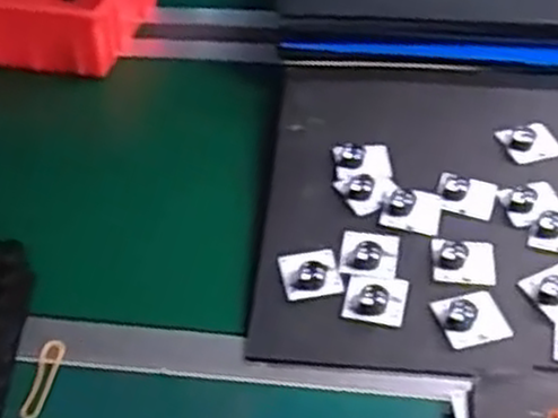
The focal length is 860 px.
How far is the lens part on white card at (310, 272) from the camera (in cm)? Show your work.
Edges: (281, 280), (338, 270)
Physical span ≈ 4.8 cm
Span in the image = √((338 - 281)² + (280 - 270)²) = 58 px
Depth = focal length · physical span / span in the image = 860 · 4.8 / 58 = 71.2 cm
